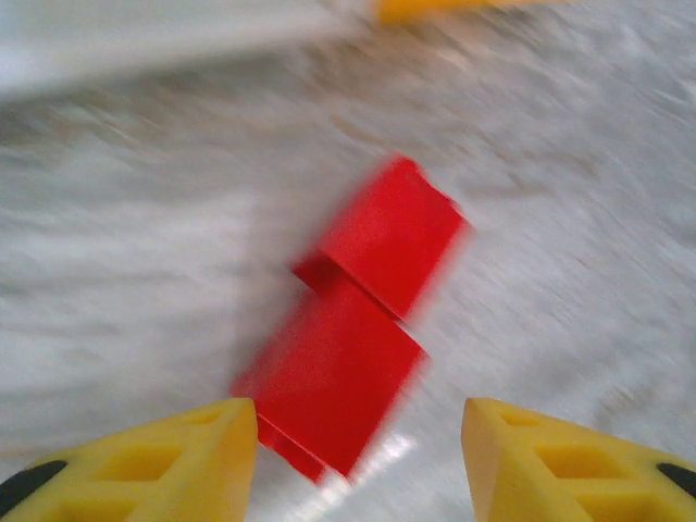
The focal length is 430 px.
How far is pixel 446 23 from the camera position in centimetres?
18.3

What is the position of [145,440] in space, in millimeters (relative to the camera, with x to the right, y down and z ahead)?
(-35, 30, 71)

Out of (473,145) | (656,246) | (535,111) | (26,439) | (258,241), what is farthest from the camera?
(656,246)

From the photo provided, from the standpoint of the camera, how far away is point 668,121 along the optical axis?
248 millimetres

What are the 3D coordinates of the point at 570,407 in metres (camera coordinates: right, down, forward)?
(0.091, 0.061, 0.178)

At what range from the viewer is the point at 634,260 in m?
0.21

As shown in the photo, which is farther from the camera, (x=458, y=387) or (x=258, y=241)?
(x=458, y=387)

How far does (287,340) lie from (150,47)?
0.253 feet

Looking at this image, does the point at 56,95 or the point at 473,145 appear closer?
the point at 56,95

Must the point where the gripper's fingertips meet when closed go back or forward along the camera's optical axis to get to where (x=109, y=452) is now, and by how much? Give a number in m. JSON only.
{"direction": "back", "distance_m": 0.026}

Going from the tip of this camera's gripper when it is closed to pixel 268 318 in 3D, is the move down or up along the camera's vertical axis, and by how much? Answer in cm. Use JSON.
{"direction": "up", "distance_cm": 1.8}

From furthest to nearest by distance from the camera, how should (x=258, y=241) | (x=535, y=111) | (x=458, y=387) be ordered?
(x=535, y=111) > (x=458, y=387) > (x=258, y=241)

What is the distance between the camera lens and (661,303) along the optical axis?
21.7 centimetres

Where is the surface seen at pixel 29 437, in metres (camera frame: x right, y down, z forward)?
(-0.078, 0.042, 0.101)

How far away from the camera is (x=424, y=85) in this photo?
0.17 meters

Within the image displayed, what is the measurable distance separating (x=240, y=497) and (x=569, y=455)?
6.1cm

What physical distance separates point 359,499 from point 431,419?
36 millimetres

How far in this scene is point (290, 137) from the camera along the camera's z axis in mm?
143

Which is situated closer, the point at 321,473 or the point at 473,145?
the point at 321,473

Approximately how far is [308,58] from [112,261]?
0.311 feet

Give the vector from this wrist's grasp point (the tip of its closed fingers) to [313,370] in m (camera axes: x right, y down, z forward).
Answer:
(-0.011, -0.009, 0.011)

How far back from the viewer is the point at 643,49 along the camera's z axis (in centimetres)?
24.9

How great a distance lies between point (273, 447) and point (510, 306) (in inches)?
4.34

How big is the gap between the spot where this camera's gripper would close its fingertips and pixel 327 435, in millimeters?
14

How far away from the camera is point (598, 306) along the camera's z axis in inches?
7.70

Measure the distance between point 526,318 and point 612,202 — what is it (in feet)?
0.29

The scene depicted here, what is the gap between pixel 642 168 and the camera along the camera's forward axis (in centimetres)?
22.9
